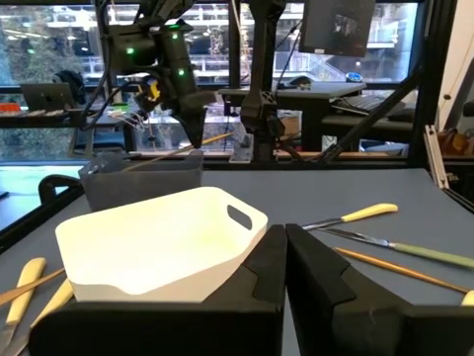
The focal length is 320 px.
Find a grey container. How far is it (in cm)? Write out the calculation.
Pixel: (117, 188)
Endpoints: (84, 186), (203, 159)
Size in pixels = √((203 - 84)² + (186 - 159)²) = 122 px
Actual size ≈ 20.6 cm
Depth = focal length · actual size / size in pixels = 320 · 20.6 / 122 = 54.0 cm
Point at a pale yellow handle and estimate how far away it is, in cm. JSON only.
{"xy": [36, 265], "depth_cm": 38.5}
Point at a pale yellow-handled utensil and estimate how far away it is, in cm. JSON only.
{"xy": [382, 208], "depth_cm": 54.4}
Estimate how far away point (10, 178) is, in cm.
332.2
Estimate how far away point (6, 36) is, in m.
2.988
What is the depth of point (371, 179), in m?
0.702
